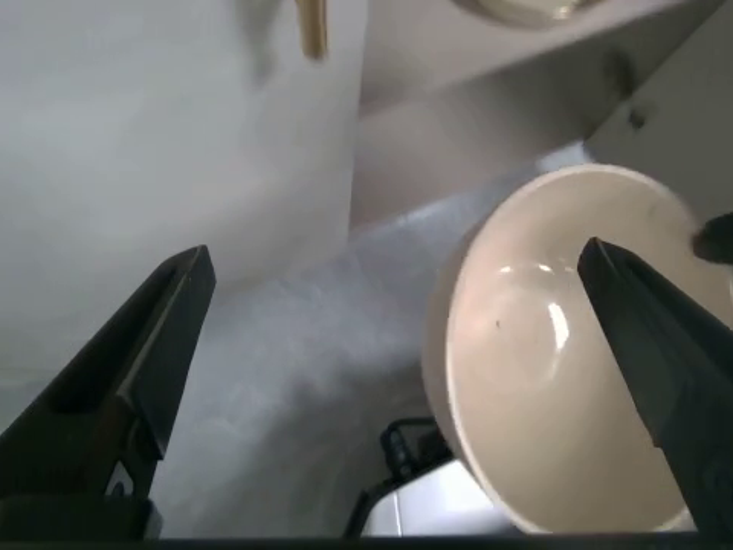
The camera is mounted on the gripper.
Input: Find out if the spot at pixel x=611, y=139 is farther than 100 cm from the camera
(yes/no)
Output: No
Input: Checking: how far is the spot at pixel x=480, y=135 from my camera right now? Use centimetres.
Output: About 69.3 cm.
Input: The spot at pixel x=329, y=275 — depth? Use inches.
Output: Roughly 30.0 in from the viewpoint.
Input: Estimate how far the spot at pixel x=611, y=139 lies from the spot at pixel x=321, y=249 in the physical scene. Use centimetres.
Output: Straight line: 41.4 cm.
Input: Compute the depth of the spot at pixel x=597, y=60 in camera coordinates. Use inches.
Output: I'd estimate 24.9 in.
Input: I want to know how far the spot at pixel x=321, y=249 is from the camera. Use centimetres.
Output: It's 59.1 cm away.
